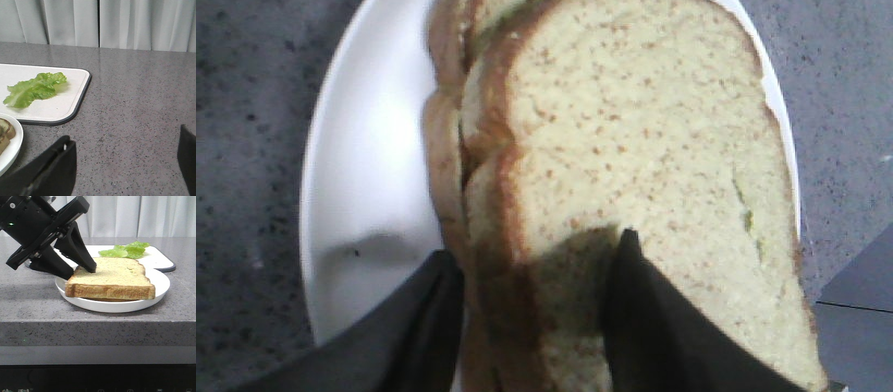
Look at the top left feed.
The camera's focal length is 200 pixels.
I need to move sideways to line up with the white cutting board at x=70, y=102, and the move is 12.1 cm left.
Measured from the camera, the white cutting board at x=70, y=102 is 45.2 cm away.
